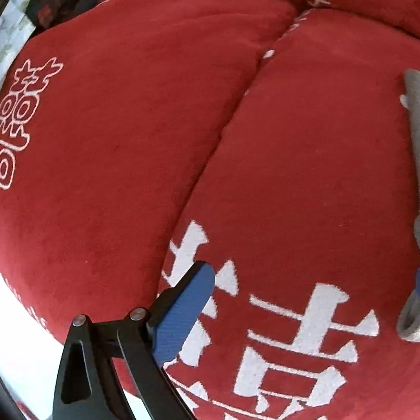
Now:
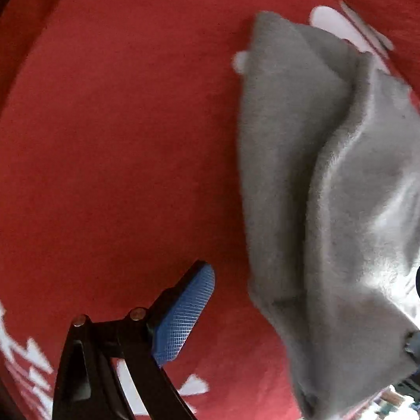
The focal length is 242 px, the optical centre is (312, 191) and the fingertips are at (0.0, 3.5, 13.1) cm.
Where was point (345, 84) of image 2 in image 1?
out of view
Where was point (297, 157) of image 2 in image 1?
out of view
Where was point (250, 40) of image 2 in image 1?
[405, 87]
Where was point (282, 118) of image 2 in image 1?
out of view
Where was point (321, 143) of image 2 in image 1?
out of view
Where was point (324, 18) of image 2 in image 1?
out of view
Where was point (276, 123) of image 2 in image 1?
out of view
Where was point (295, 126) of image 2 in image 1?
out of view
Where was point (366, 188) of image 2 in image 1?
out of view
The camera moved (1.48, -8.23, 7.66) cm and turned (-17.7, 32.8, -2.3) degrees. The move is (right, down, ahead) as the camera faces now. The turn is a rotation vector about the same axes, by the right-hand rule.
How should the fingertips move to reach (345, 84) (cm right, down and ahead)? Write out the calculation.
Match in image 1: out of view, so can't triangulate
Depth by eye ≈ 16.8 cm
Right of the camera ≈ 2.5 cm
Down from the camera ≈ -8.1 cm
Offset = (right, down, depth) − fingertips = (2.5, -8.1, 16.8) − (0.0, 3.5, 13.1) = (2.5, -11.6, 3.7) cm
Would the fingertips close on that exact spot? no
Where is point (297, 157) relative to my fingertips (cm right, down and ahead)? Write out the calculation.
Match in image 1: out of view, so can't triangulate
Depth by eye ≈ 14.1 cm
Right of the camera = (x − centre x) × depth / focal length = (297 − 312) × 14.1 / 242 = -0.9 cm
Down from the camera = (y − centre y) × depth / focal length = (157 − 191) × 14.1 / 242 = -2.0 cm
Offset = (right, down, depth) − fingertips = (-0.9, -2.0, 14.1) − (0.0, 3.5, 13.1) = (-0.9, -5.5, 1.0) cm
Would the fingertips close on that exact spot? no
